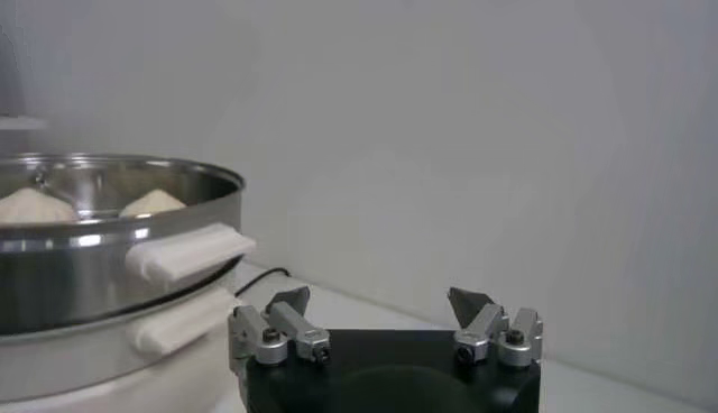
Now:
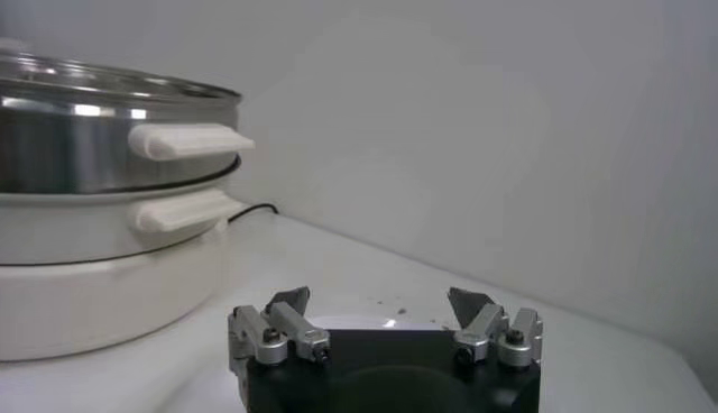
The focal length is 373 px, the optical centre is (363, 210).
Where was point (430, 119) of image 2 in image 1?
[436, 183]
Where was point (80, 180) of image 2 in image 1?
[79, 311]
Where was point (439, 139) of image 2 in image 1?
[447, 202]
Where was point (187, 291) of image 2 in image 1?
[195, 393]
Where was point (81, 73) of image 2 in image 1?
[88, 164]
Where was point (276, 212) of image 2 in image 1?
[289, 276]
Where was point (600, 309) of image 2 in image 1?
[635, 375]
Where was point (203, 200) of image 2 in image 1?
[207, 305]
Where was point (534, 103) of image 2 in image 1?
[543, 165]
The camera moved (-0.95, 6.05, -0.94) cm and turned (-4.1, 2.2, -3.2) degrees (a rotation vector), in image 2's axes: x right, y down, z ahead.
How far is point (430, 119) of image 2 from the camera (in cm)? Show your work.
In image 1: (436, 183)
Lens distortion: small
With the camera's turn undone = (436, 183) rotated by (4.1, -2.2, 3.2) degrees = (424, 160)
Parallax in y = 160 - 119 = 41 px
Pixels from centre = 160 - 210 = -50 px
Depth = (focal length × move down - pixels from centre × move ahead) / parallax = (373 × 6.05 - (-50) × (-0.94)) / 41 = (2256.65 - 47) / 41 = 2209.65 / 41 = 53.9 cm
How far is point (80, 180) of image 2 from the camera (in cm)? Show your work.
In image 1: (79, 311)
Lens distortion: small
With the camera's turn undone = (79, 311) rotated by (4.1, -2.2, 3.2) degrees = (56, 269)
Parallax in y = 269 - 180 = 89 px
Pixels from centre = 269 - 210 = 59 px
Depth = (focal length × move down - pixels from centre × move ahead) / parallax = (373 × 6.05 - 59 × (-0.94)) / 89 = (2256.65 - (-55.46)) / 89 = 2312.11 / 89 = 26.0 cm
